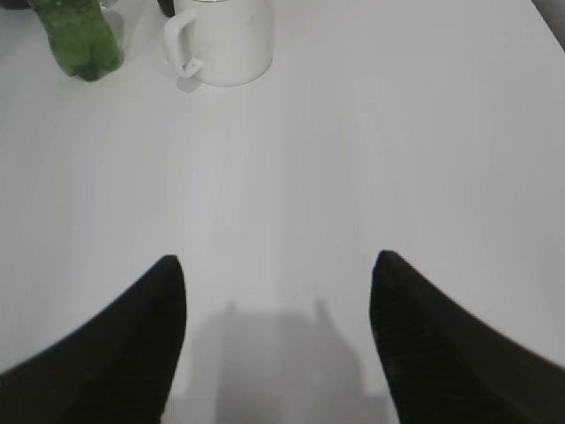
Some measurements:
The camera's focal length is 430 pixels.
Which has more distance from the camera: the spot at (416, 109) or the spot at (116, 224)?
The spot at (416, 109)
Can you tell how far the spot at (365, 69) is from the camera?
Approx. 16.2 in
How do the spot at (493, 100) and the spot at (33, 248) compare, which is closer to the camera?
The spot at (33, 248)
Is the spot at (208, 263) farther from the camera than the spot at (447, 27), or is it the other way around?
The spot at (447, 27)
